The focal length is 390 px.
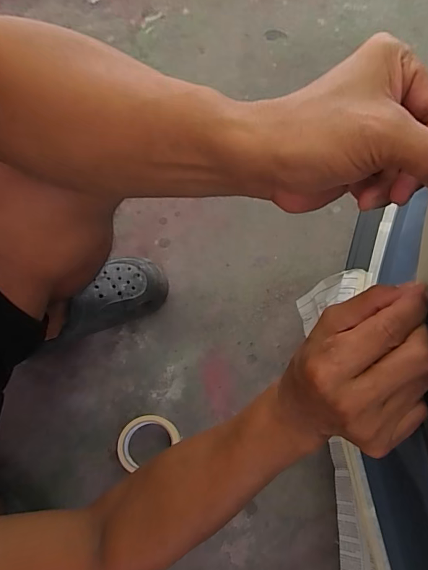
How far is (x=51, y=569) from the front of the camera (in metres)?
0.259

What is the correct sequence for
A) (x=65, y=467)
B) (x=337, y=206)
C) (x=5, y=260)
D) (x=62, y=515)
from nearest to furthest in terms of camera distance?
(x=62, y=515) → (x=5, y=260) → (x=65, y=467) → (x=337, y=206)

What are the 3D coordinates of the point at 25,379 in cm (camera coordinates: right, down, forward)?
(-32.6, 17.3, 72.0)

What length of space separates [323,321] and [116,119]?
180mm

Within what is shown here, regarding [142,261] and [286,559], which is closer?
[286,559]

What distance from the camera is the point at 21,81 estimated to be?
0.292 m

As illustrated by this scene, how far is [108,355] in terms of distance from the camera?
0.722 metres

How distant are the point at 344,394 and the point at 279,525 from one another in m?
0.468

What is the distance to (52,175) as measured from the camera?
0.331m

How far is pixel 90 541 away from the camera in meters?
0.276

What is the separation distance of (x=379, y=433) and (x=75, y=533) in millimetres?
236

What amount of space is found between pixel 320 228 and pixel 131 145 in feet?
1.840

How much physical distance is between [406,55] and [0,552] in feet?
1.266

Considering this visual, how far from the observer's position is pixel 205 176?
0.896ft

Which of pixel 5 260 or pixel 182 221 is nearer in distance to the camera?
pixel 5 260

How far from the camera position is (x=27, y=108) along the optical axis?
29.7cm

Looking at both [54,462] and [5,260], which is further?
[54,462]

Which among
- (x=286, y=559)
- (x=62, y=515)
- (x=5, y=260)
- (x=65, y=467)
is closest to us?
(x=62, y=515)

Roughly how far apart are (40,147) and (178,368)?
0.456 meters

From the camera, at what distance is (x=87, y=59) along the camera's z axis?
0.947ft

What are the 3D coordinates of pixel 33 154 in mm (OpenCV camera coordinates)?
(-119, -82, 313)

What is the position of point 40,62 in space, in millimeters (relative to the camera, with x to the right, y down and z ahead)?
(-100, -128, 288)

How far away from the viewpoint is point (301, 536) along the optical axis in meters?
0.537
